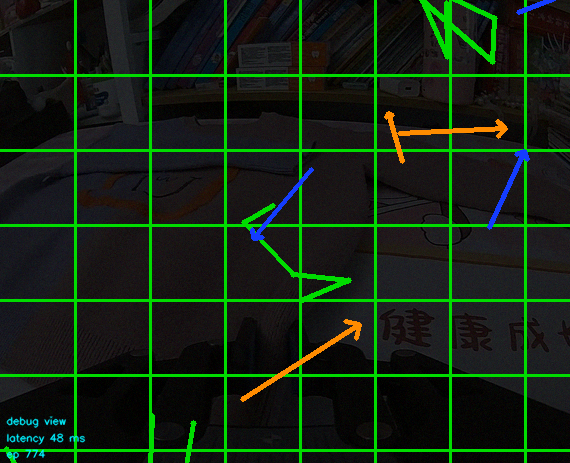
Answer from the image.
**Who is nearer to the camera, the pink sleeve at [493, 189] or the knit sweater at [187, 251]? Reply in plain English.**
Looking at the pink sleeve at [493, 189] and the knit sweater at [187, 251], the camera sits closer to the knit sweater.

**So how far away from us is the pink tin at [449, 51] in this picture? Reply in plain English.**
The pink tin at [449, 51] has a depth from the camera of 42.0 cm.

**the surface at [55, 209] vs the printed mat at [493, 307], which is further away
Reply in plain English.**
Measured from the camera, the farther of the surface at [55, 209] and the printed mat at [493, 307] is the surface at [55, 209].

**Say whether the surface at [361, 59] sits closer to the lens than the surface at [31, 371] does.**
no

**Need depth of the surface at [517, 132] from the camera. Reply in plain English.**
In this image, the depth of the surface at [517, 132] is roughly 47.1 cm.

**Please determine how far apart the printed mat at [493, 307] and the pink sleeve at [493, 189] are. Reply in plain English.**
The printed mat at [493, 307] and the pink sleeve at [493, 189] are 15.7 cm apart.

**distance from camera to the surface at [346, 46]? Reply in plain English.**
The range from the camera to the surface at [346, 46] is 52.5 cm.

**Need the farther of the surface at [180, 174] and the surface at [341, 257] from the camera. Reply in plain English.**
In this photo, of the surface at [180, 174] and the surface at [341, 257], the more distant one is the surface at [180, 174].

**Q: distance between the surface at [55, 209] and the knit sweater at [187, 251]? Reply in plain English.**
distance from the surface at [55, 209] to the knit sweater at [187, 251] is roughly 17.2 cm

